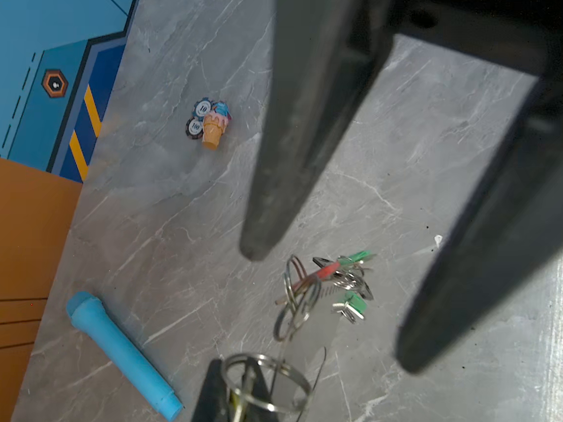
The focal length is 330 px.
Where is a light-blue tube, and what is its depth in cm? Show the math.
Pixel: (90, 318)
Opposite edges: (72, 297), (181, 410)
Span in the image = √((181 - 72)² + (410 - 297)²) = 157 px
Real span ≈ 22.8 cm
Distance from the camera = focal length · real span / span in the image = 330 · 22.8 / 157 = 47.9 cm
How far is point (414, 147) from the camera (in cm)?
40.6
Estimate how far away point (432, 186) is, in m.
0.388
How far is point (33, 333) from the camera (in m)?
0.586
